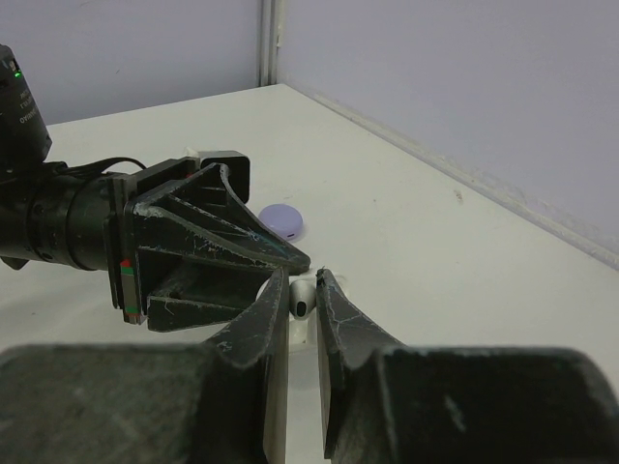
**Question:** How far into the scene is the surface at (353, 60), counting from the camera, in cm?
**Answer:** 61.8 centimetres

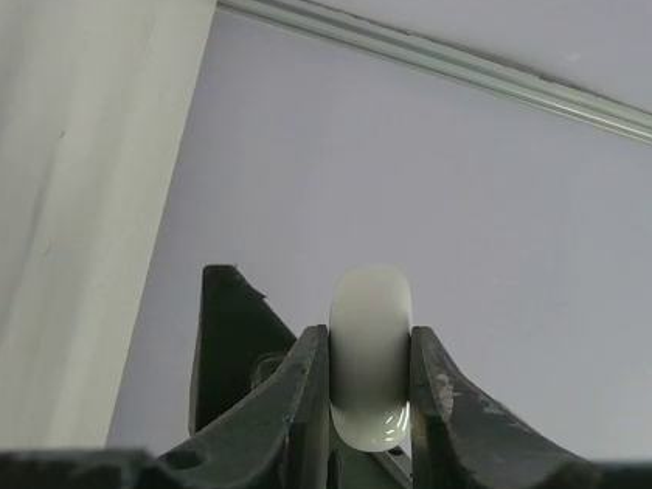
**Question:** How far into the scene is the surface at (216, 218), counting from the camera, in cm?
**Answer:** 73.0 centimetres

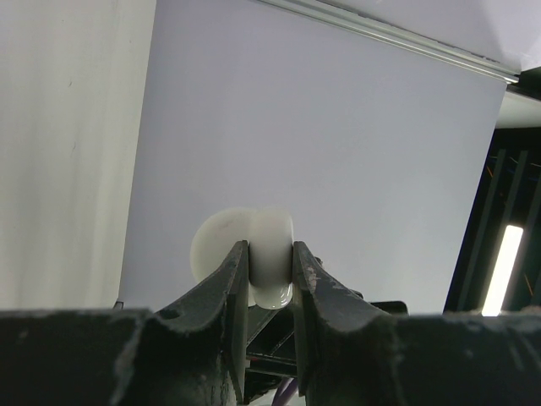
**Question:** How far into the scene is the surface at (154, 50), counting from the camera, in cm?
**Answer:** 66.9 centimetres

